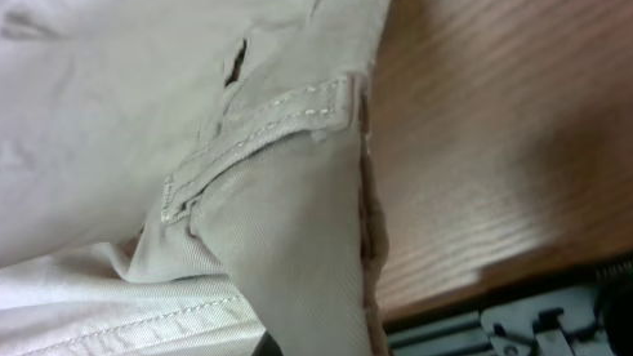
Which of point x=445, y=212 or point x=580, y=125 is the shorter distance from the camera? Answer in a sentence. The nearer to the camera, of point x=445, y=212 and point x=580, y=125, is point x=580, y=125.
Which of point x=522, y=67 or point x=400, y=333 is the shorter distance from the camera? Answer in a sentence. The nearer to the camera, of point x=522, y=67 and point x=400, y=333, is point x=522, y=67.
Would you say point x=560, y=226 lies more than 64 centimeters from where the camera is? no
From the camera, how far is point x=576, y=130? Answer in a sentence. The distance from the camera to point x=576, y=130 is 25.5 centimeters.
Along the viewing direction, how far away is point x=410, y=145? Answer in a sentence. Point x=410, y=145 has a depth from the camera of 29.2 centimeters.
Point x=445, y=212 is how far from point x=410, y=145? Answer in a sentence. distance from point x=410, y=145 to point x=445, y=212 is roughly 5.5 centimeters
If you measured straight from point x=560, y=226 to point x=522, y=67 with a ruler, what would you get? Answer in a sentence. Between point x=560, y=226 and point x=522, y=67, the distance is 11.0 centimeters.
